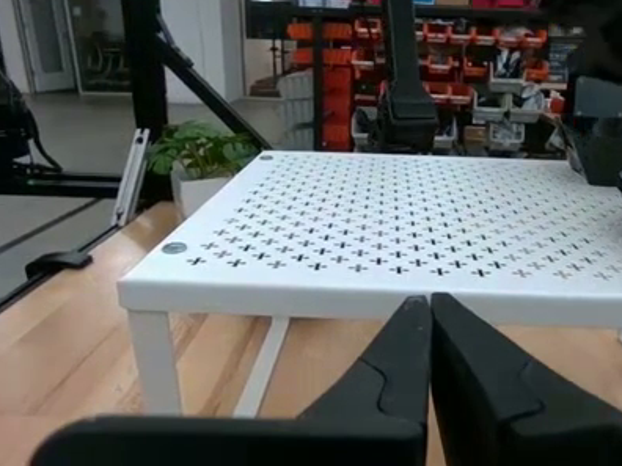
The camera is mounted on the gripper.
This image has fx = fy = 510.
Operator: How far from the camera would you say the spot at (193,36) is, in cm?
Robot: 445.3 centimetres
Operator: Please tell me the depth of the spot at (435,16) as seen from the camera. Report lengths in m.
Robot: 2.321 metres
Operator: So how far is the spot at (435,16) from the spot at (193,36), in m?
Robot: 2.720 metres
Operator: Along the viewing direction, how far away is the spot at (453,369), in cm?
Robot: 7.8 centimetres
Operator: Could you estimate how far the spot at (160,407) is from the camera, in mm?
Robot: 215 millimetres
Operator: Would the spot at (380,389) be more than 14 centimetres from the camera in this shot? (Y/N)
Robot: N
